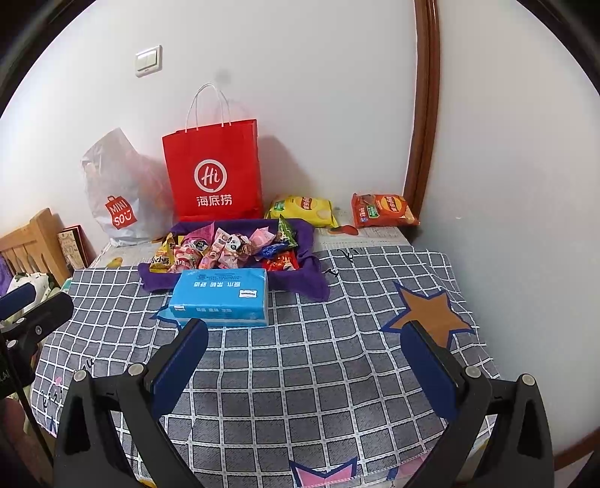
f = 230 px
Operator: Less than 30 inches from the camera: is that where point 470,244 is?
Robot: Yes
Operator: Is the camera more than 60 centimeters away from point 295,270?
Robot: No
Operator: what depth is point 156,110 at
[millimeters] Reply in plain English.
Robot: Measured from the camera, point 156,110 is 456 millimeters away.
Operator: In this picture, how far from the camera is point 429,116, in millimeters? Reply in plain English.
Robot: Point 429,116 lies at roughly 512 millimeters from the camera.
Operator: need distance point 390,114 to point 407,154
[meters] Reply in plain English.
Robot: A string stretched from point 390,114 to point 407,154 would measure 0.139 meters.
